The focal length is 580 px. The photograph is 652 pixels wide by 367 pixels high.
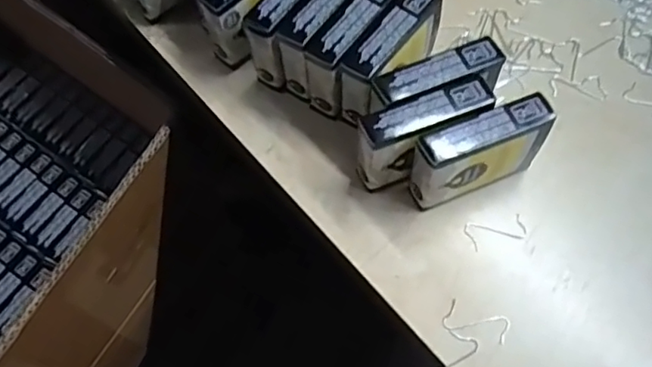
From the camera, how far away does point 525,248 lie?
330 mm

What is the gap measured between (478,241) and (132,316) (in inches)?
13.02

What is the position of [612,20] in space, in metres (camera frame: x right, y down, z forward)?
(0.194, -0.110, 0.396)

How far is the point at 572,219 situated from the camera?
1.106 ft

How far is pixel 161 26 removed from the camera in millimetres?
401

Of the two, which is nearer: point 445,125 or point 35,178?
point 445,125

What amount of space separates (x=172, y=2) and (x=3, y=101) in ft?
0.914

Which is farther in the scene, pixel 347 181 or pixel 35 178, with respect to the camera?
pixel 35 178

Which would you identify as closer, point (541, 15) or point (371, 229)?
point (371, 229)

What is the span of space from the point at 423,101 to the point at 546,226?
0.352 ft

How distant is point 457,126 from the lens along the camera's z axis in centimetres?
30.0

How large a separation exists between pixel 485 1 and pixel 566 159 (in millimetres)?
126

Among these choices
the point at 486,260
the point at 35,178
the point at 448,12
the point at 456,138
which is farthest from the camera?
the point at 35,178

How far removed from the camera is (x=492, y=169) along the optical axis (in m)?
0.321

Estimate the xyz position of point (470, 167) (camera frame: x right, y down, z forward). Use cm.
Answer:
(7.8, -0.8, 30.9)

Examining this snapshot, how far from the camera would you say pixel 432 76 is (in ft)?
1.022

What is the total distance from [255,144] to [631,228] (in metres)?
0.228

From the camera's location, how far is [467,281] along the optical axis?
322 millimetres

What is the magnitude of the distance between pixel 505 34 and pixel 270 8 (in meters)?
0.162

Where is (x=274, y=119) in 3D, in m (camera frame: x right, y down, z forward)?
(-0.032, -0.040, 0.369)

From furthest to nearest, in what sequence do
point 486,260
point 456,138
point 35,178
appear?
1. point 35,178
2. point 486,260
3. point 456,138

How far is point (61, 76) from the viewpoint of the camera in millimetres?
576

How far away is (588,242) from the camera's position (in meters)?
0.330
